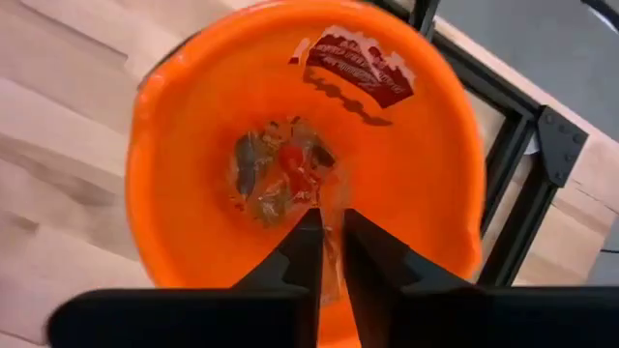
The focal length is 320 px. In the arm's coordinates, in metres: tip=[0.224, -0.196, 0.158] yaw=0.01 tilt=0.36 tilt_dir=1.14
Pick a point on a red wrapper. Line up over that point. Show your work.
Red wrapper: pixel (294, 159)
Where the gripper would land: (293, 187)
Gap right in the image ≈ 0.001 m
Gap up in the image ≈ 0.022 m
Image right, in the arm's axes = (cos(yaw), sin(yaw)) = (cos(0.01), sin(0.01)) = (1.000, 0.010)
Image up, in the arm's axes = (-sin(yaw), cos(yaw)) = (-0.010, 1.000)
Move = gap right × image right + gap up × image up = 0.001 × (1.000, 0.010) + 0.022 × (-0.010, 1.000) = (0.001, 0.022) m
New position = tip + move = (0.224, -0.196) + (0.001, 0.022) = (0.225, -0.174) m
Length of the move = √(0.001² + 0.022²) = 0.022 m
Lined up already (within 0.02 m)? 0.022 ≥ 0.02, so no
